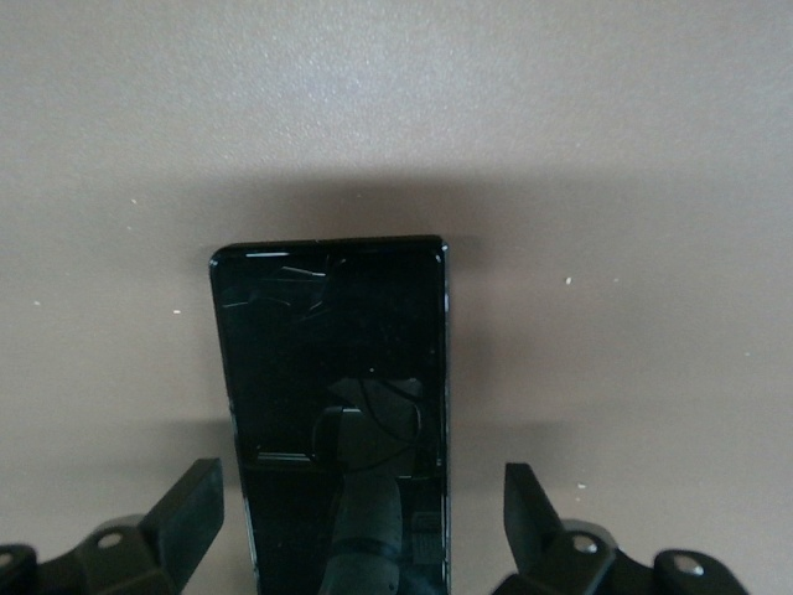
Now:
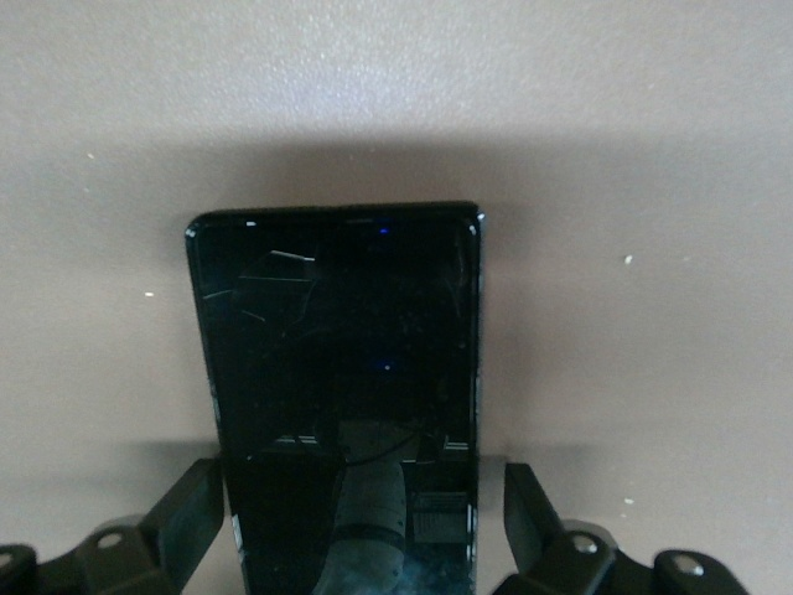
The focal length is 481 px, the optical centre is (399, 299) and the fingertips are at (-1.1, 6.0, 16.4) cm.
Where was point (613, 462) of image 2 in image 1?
[574, 437]
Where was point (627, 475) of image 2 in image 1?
[587, 448]
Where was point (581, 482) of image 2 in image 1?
[546, 455]
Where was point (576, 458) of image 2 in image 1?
[541, 434]
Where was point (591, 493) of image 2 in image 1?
[556, 465]
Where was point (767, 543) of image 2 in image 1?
[730, 508]
